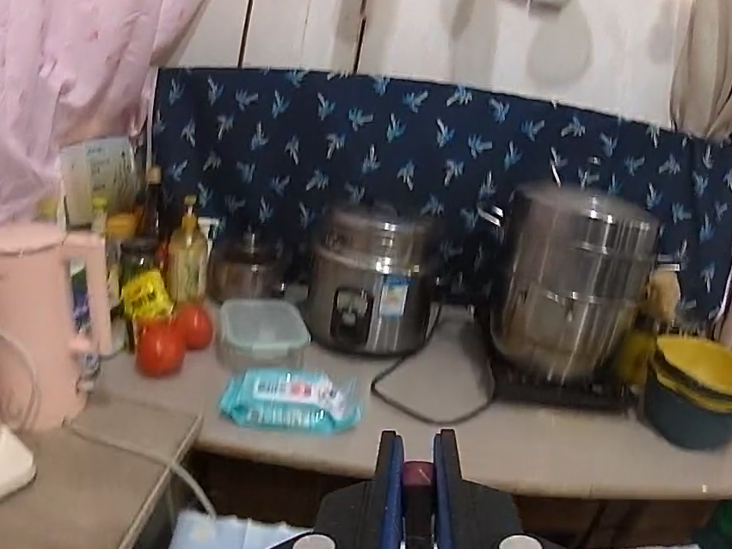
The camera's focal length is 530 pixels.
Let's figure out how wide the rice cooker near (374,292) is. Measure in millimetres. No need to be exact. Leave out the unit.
221
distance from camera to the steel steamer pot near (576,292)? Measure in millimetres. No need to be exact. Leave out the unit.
847
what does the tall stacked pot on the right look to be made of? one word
Metal
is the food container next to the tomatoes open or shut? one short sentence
It's shut with its lid on.
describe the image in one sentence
A slightly blurry view of a kitchen counter with cookers, pots, tomatoes, bottles and bowls in front of a patterned navy cloth, with a gripper at the bottom edge.
